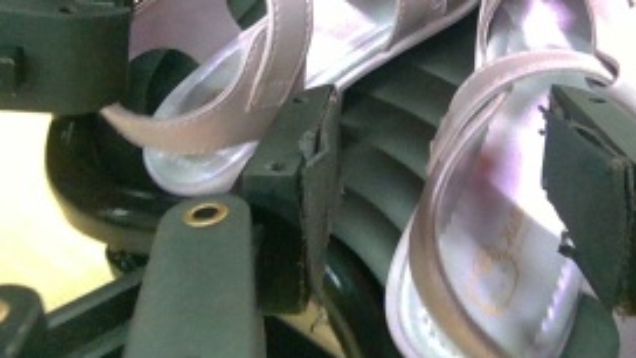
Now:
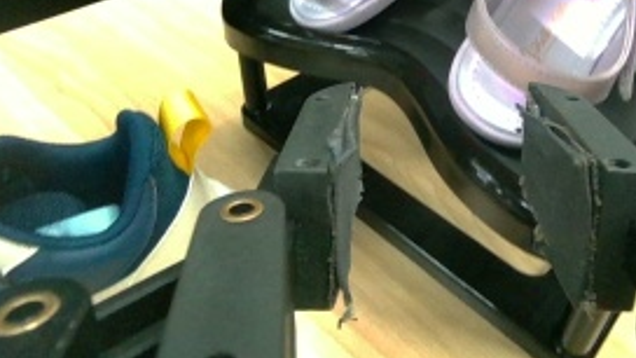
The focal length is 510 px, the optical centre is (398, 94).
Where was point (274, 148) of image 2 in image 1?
hidden
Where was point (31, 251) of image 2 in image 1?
out of view
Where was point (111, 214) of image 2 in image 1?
out of view
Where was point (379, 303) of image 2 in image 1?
out of view
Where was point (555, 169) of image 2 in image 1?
on the gripper
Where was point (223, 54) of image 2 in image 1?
hidden
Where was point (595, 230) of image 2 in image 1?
on the gripper
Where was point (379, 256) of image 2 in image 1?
out of view
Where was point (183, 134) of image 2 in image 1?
out of view
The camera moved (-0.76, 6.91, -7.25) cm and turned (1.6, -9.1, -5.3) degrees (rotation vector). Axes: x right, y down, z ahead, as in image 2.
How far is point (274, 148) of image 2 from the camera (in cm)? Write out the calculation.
Match in image 1: hidden, so can't triangulate
Depth ≈ 34.8 cm
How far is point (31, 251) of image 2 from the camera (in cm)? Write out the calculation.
Match in image 1: out of view, so can't triangulate
Depth ≈ 18.7 cm
